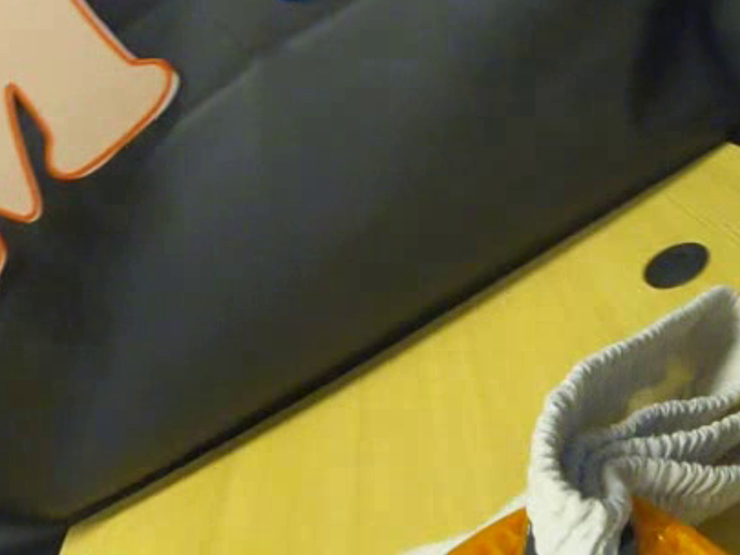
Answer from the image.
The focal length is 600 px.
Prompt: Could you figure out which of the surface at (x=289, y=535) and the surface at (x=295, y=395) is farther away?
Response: Farther: the surface at (x=295, y=395)

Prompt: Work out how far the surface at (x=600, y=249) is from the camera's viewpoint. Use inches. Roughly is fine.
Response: I'd say 20 inches.

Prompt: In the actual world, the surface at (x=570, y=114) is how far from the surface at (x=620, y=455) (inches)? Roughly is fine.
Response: Estimated: 17 inches.

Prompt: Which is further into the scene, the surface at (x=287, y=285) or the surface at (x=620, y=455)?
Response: the surface at (x=287, y=285)

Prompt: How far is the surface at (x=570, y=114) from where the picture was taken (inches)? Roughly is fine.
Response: About 19 inches from the camera.

